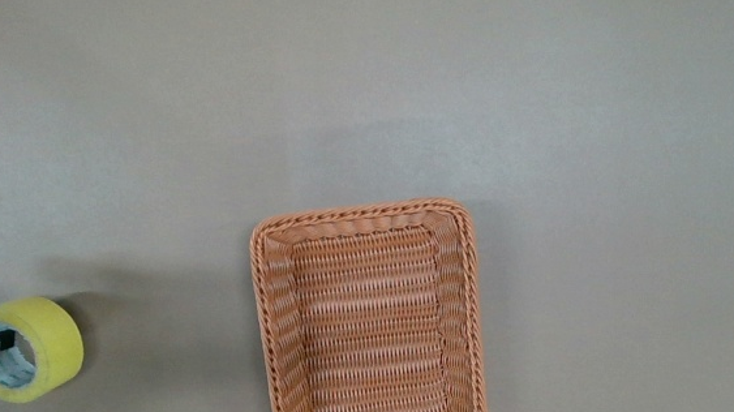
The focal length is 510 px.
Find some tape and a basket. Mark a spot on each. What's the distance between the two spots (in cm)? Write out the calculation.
Tape: at (17, 380), depth ≈ 55.6 cm
Basket: at (368, 304), depth ≈ 62.1 cm
Gap in the image plane ≈ 39.8 cm
Depth gap = 62.1 - 55.6 = 6.5 cm
Distance = √(gap in the image plane² + depth gap²) = √(39.8² + 6.5²) = 40.3 cm
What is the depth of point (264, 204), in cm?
60.3
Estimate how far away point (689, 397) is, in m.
0.646
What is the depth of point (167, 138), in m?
0.589
